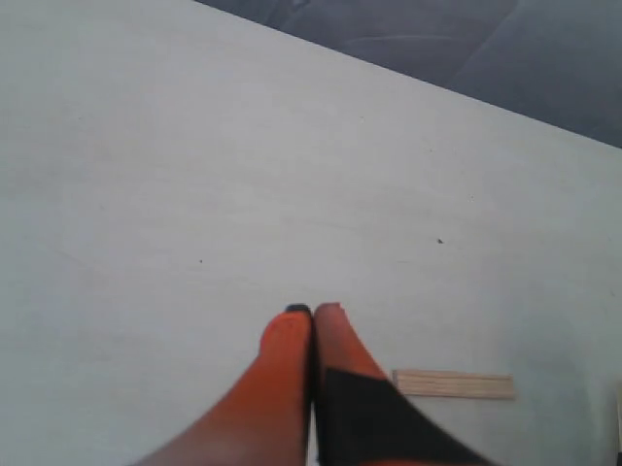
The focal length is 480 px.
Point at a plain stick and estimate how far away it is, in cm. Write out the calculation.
Position in the image: (454, 385)
Endpoints: (453, 397), (454, 372)
Span in pixels = sqrt((454 - 453)**2 + (397 - 372)**2) = 25 px
True span ~ 1.9 cm
Distance = focal length * true span / span in pixels = 480 * 1.9 / 25 = 36.5 cm
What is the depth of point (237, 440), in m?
0.06
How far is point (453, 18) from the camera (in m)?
0.63
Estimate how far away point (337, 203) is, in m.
0.43
